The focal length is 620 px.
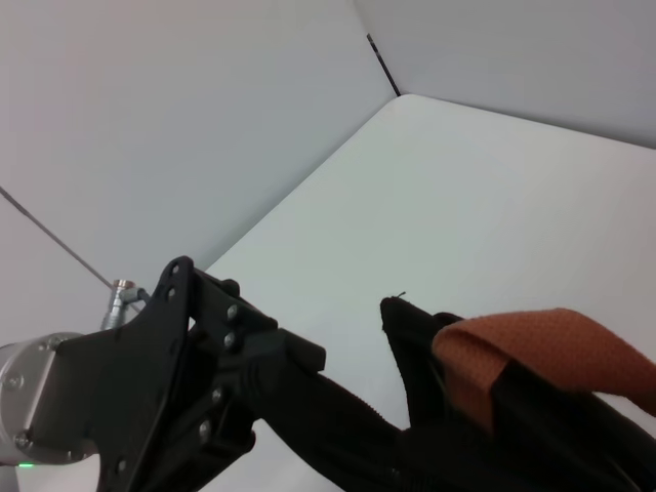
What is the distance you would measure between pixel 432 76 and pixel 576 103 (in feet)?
0.637

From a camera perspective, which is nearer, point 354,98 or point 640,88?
point 640,88

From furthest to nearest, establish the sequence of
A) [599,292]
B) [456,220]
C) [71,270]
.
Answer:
1. [71,270]
2. [456,220]
3. [599,292]

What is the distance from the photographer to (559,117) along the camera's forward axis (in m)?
0.570

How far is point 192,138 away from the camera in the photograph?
0.684 m

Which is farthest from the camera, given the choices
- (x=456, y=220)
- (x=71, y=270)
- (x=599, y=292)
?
(x=71, y=270)

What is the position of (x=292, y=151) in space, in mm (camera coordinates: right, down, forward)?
(-52, -117, 755)

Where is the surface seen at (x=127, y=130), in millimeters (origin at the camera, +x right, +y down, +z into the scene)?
(-215, -121, 645)

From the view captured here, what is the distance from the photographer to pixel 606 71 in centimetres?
48.2

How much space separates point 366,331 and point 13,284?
0.380m

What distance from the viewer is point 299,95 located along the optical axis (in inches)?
28.88

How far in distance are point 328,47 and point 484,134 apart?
230mm

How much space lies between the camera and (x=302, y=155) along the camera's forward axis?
2.509 ft

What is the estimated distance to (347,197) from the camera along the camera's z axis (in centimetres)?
66.1

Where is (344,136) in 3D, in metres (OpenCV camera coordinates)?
(0.012, -0.141, 0.789)

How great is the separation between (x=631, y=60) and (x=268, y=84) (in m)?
0.390

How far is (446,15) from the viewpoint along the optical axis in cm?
58.9

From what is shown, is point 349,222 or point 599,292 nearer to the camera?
point 599,292

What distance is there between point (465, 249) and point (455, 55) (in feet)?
0.719

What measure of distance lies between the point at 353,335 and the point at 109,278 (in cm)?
32.0

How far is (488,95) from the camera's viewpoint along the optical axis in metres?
0.633

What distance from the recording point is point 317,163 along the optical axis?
781 mm

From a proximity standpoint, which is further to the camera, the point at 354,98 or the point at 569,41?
the point at 354,98
